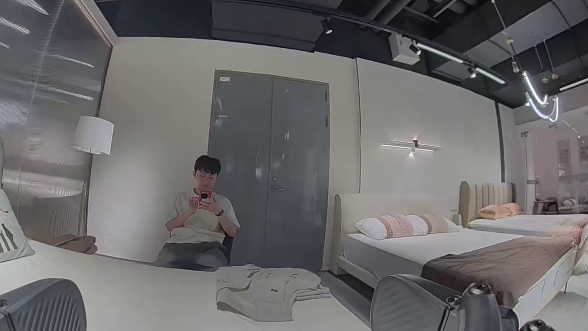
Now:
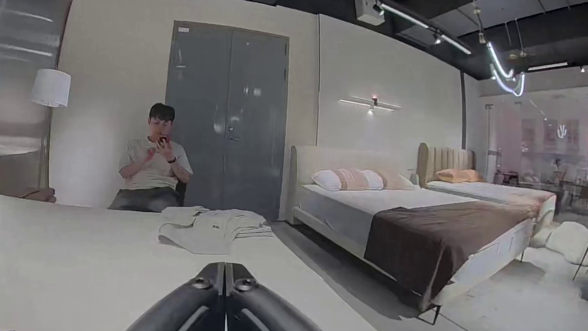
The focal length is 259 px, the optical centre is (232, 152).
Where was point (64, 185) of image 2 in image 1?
[105, 231]
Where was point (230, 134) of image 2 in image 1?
[274, 184]
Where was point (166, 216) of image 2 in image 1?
[220, 277]
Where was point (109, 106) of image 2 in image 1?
[151, 154]
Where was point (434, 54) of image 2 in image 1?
[469, 87]
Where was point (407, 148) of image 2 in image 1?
[449, 188]
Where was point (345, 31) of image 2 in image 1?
[382, 73]
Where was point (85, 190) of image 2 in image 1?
[127, 237]
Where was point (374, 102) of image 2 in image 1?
[415, 144]
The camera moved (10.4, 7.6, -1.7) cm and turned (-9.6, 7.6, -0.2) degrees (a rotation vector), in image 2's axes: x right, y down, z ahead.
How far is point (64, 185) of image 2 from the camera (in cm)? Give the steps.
Match in image 1: (105, 231)
Lens distortion: too large to triangulate
Depth ≈ 260.9 cm
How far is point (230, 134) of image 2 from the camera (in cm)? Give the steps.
Match in image 1: (274, 184)
Lens distortion: small
With the camera's turn undone = (274, 184) rotated by (9.6, -7.6, 0.2) degrees = (239, 140)
Disparity in x = 239 − 230 = 9 px, too small to triangulate
Depth ≈ 300.5 cm
